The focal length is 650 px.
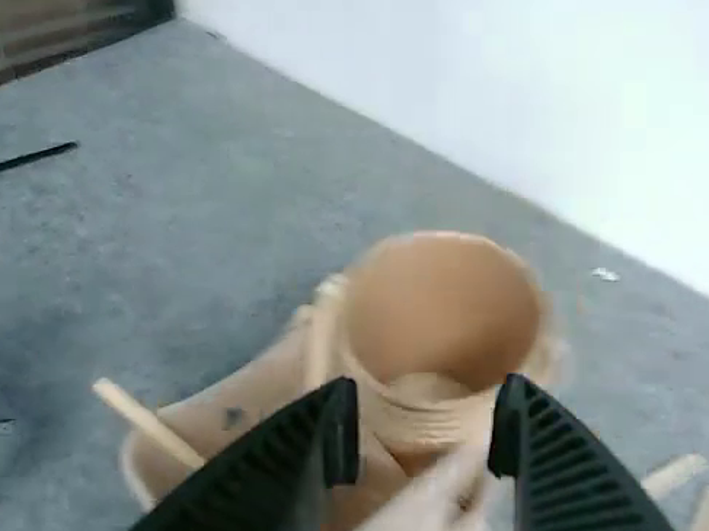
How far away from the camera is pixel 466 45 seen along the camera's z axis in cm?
50.5

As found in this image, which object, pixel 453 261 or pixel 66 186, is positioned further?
pixel 66 186

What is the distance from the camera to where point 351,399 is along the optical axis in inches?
4.93

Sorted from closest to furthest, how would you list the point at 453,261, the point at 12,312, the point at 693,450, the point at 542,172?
the point at 453,261 < the point at 693,450 < the point at 12,312 < the point at 542,172

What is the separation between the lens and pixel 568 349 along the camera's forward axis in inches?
16.82

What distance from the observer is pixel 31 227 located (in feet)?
1.614

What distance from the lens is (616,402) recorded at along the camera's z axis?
400mm

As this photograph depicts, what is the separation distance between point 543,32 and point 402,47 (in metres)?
0.133

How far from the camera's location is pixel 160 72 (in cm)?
65.1

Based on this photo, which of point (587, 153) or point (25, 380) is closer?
point (25, 380)

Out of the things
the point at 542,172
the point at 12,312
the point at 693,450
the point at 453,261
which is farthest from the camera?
the point at 542,172

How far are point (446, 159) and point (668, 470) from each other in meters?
0.312

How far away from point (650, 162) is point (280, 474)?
426 millimetres

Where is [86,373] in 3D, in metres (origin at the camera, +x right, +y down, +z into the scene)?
(-0.159, 0.064, 0.407)

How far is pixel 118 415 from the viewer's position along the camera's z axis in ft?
1.271

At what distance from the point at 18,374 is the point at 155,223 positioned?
0.143 metres

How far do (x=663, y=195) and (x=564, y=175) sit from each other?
7.7 cm

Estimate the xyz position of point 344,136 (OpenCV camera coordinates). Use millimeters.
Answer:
(-9, -116, 589)

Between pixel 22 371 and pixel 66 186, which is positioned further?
pixel 66 186

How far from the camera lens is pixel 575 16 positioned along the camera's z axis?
433 mm

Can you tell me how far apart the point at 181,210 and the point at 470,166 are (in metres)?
0.242

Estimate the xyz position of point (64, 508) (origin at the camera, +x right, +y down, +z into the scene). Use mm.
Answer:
(-148, 125, 351)

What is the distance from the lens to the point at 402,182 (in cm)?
54.6
